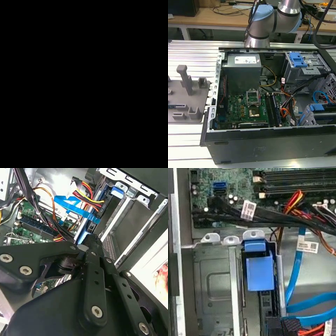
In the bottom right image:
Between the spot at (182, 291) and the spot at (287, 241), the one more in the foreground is the spot at (182, 291).
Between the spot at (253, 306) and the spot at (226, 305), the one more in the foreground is the spot at (253, 306).
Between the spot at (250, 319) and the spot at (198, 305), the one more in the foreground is the spot at (250, 319).
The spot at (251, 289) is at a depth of 226 millimetres.
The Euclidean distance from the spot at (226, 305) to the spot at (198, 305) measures 35 millimetres.
